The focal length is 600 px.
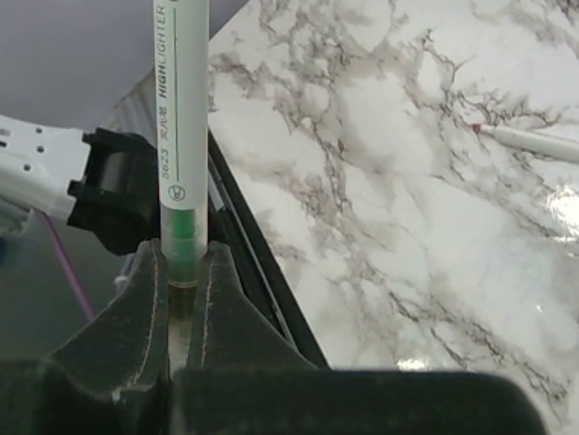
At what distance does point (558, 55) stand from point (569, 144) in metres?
0.08

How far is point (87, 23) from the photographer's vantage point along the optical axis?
677 mm

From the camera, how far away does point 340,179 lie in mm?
505

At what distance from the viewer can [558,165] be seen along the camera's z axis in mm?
406

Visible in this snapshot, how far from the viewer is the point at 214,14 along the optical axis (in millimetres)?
730

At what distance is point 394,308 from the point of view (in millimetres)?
431

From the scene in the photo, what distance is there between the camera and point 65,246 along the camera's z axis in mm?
710

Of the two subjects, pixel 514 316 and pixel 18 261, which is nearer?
pixel 514 316

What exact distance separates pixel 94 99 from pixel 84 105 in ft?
0.06

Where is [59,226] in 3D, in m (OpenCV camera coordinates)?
(-0.295, 0.012, 0.738)

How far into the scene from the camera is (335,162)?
51.7cm

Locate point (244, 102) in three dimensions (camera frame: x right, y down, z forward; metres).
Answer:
(-0.047, -0.122, 0.622)

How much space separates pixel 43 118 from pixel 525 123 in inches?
22.78

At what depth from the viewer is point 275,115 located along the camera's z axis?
58.5cm

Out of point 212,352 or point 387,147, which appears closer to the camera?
point 212,352

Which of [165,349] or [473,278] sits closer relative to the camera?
[165,349]

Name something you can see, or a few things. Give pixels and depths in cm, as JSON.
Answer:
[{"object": "green core", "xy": [178, 40], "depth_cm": 10.2}]

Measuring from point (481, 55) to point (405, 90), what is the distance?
0.06m
